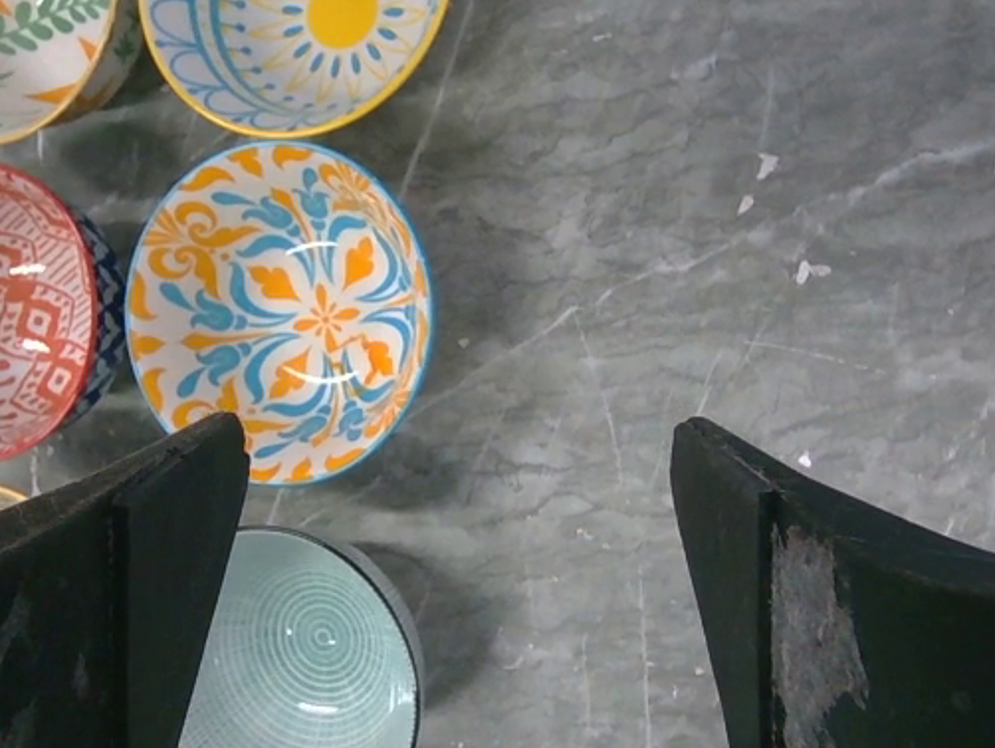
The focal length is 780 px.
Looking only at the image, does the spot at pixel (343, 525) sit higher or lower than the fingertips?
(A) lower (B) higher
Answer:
A
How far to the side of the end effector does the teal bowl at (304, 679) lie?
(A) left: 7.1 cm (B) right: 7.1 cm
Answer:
A
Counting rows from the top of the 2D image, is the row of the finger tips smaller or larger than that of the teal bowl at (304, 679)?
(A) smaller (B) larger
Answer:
A
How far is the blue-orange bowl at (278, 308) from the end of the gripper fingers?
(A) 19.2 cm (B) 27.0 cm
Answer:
A
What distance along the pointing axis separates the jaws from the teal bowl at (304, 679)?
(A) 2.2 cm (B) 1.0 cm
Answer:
B
